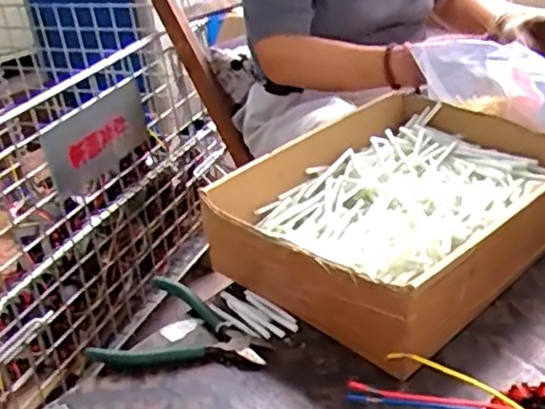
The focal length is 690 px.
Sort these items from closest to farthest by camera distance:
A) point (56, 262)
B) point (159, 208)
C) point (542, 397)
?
point (542, 397)
point (56, 262)
point (159, 208)

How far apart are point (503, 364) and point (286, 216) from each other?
0.252 m

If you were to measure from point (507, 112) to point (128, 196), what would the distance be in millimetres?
699

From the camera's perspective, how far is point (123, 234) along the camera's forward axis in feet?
4.175

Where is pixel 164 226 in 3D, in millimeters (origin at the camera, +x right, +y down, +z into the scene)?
(-215, 44, 1380)

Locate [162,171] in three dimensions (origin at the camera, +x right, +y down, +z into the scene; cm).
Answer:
(-21.2, -6.3, 133.4)

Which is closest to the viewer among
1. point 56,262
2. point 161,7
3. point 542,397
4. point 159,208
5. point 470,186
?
point 542,397

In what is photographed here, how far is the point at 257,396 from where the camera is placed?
538mm

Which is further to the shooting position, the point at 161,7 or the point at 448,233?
the point at 161,7

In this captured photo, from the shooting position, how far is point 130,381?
0.566 meters

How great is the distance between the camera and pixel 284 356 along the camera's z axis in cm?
56.8

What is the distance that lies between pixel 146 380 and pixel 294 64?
639 millimetres

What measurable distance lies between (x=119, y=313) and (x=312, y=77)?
573mm

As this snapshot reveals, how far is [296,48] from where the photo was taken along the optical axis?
1.045 metres

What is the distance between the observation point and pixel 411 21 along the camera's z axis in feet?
3.797

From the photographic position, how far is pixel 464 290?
0.546m

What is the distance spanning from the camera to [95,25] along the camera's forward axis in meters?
1.488

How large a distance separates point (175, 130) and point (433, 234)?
909mm

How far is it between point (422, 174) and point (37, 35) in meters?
1.196

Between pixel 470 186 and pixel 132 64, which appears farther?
pixel 132 64

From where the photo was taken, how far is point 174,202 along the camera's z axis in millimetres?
1398

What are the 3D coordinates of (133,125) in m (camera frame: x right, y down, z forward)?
(-0.240, -0.138, 1.205)
